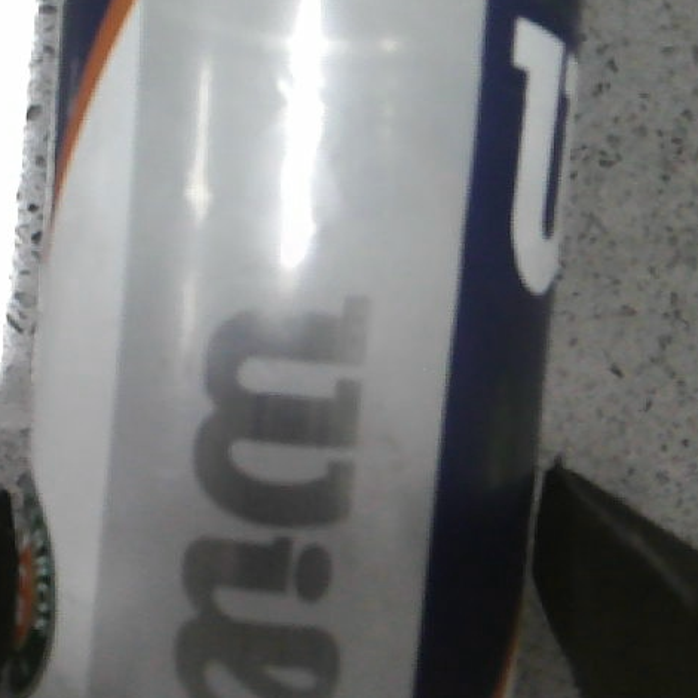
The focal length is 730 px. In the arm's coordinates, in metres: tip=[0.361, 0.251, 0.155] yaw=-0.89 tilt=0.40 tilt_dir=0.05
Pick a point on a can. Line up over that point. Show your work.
Can: at (303, 262)
Spot straight below the gripper: (282, 534)
Gap right in the image ≈ -0.009 m (as if seen from straight overhead; perspective puts the point's pixel right of the landing spot)
Gap up in the image ≈ 0.040 m
Image right, in the arm's axes = (cos(yaw), sin(yaw)) = (cos(-0.89), sin(-0.89)) = (0.629, -0.777)
Image up, in the arm's axes = (-sin(yaw), cos(yaw)) = (0.777, 0.629)
Move = gap right × image right + gap up × image up = -0.009 × (0.629, -0.777) + 0.040 × (0.777, 0.629) = (0.025, 0.032) m
New position = tip + move = (0.361, 0.251) + (0.025, 0.032) = (0.386, 0.283) m
Length of the move = √(0.025² + 0.032²) = 0.041 m
Lined up before moving (within 0.02 m)? 0.041 ≥ 0.02, so no
